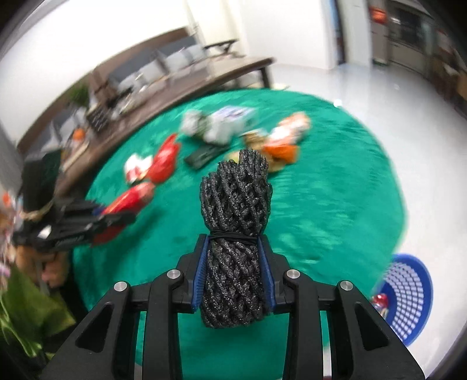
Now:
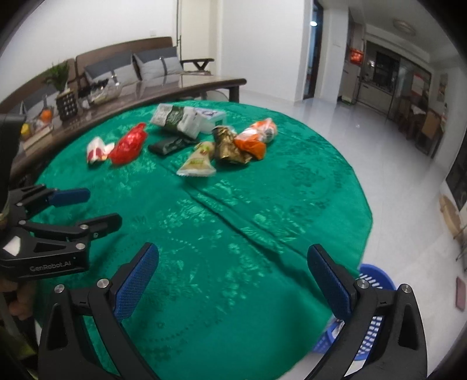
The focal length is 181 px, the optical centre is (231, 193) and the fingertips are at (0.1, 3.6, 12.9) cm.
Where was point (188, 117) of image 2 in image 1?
[216, 125]
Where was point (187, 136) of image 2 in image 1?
[218, 145]
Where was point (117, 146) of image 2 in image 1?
[153, 165]
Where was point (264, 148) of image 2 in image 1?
[297, 149]
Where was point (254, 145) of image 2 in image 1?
[285, 150]
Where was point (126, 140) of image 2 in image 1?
[160, 158]
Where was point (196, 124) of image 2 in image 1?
[226, 130]
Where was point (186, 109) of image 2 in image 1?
[211, 116]
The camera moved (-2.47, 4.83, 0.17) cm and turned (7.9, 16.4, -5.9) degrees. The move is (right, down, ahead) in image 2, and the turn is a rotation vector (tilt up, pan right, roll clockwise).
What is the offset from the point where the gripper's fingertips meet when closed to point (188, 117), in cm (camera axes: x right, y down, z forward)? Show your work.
In image 1: (216, 125)
Lens distortion: too large to triangulate
Depth by eye ≈ 27.7 cm
Right of the camera ≈ -7.2 cm
Down from the camera ≈ -12.8 cm
From the fingertips = (right, down, depth) - fingertips = (-7.2, -12.8, 27.7) - (0.1, 3.6, 12.9) = (-7.3, -16.4, 14.8) cm
Would closing now pinch that exact spot? no
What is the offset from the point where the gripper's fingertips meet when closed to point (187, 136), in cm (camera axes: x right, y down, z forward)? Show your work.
In image 1: (218, 145)
Lens distortion: too large to triangulate
Depth by eye ≈ 29.4 cm
Right of the camera ≈ -7.6 cm
Down from the camera ≈ -9.9 cm
From the fingertips = (right, down, depth) - fingertips = (-7.6, -9.9, 29.4) - (0.1, 3.6, 12.9) = (-7.7, -13.5, 16.5) cm
Would closing now pinch that exact spot? no
